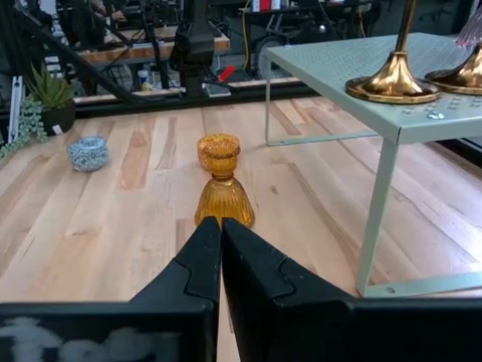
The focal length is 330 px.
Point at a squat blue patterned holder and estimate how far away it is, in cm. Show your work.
Pixel: (87, 151)
Endpoints: (67, 154), (107, 154)
Size in pixels = 107 − 67 = 40 px
Real size ≈ 6.2 cm
Depth = focal length × real size ÷ size in pixels = 330 × 6.2 ÷ 40 = 51.1 cm
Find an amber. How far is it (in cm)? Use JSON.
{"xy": [223, 202], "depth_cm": 36.9}
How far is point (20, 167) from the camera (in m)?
0.56
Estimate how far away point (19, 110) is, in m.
0.64
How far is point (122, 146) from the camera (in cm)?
59.8
